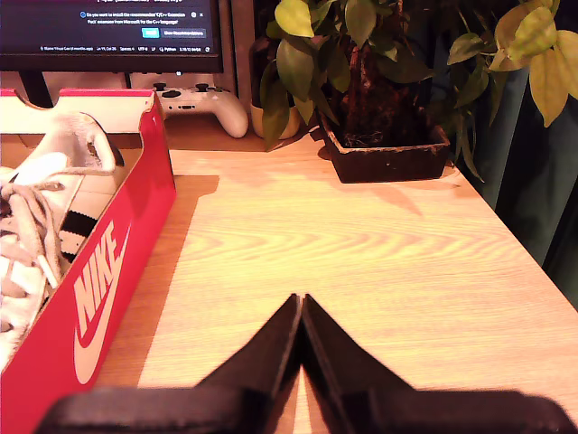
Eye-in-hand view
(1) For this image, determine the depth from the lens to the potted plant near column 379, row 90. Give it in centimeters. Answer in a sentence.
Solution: From where the picture was taken, the potted plant near column 379, row 90 is about 48.0cm away.
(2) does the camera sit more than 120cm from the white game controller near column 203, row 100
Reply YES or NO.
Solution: NO.
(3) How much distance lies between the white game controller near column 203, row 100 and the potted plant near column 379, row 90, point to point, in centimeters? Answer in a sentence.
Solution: The 3D distance between the white game controller near column 203, row 100 and the potted plant near column 379, row 90 comes to 23.3cm.
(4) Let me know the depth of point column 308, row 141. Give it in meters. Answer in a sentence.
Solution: In camera coordinates, point column 308, row 141 has a depth of 0.548m.
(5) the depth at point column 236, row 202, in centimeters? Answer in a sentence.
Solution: Point column 236, row 202 lies at roughly 42.4cm from the camera.
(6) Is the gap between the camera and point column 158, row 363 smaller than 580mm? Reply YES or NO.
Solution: YES.
